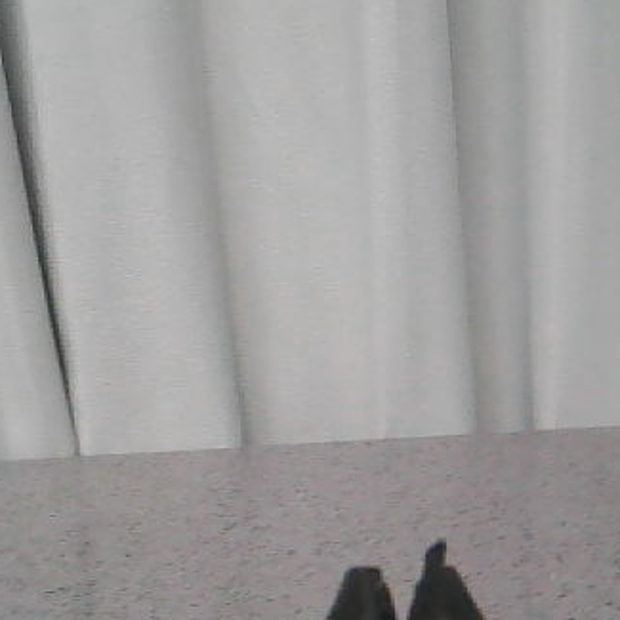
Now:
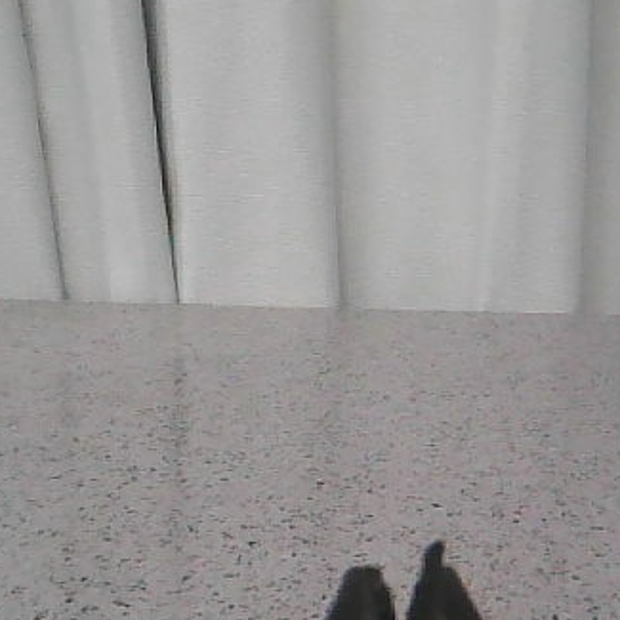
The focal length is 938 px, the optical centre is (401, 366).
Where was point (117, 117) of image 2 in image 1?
[7, 281]
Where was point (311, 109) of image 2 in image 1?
[202, 260]
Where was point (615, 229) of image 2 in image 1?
[503, 351]
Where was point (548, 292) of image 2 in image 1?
[444, 416]
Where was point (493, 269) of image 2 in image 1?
[390, 399]
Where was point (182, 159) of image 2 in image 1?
[75, 316]
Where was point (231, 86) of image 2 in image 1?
[121, 245]
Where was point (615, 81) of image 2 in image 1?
[489, 216]
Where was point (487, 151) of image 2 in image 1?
[375, 288]
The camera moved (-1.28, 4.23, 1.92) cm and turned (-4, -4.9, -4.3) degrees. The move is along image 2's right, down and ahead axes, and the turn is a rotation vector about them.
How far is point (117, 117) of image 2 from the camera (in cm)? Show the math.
In image 1: (7, 281)
Lens distortion: small
With the camera's turn undone = (7, 281) rotated by (4, 4.9, 4.3) degrees = (105, 192)
Shift in y = 192 - 117 = 75 px
Pixels from centre = 192 - 366 = -174 px
Depth = (focal length * move down - pixels from centre * move ahead) / shift = (938 * 4.23 - (-174) * 1.92) / 75 = (3967.74 - (-334.08)) / 75 = 4301.82 / 75 = 57.4 cm
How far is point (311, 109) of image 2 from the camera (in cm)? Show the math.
In image 1: (202, 260)
Lens distortion: small
With the camera's turn undone = (202, 260) rotated by (4, 4.9, 4.3) degrees = (294, 183)
Shift in y = 183 - 109 = 74 px
Pixels from centre = 183 - 366 = -183 px
Depth = (focal length * move down - pixels from centre * move ahead) / shift = (938 * 4.23 - (-183) * 1.92) / 74 = (3967.74 - (-351.36)) / 74 = 4319.1 / 74 = 58.4 cm
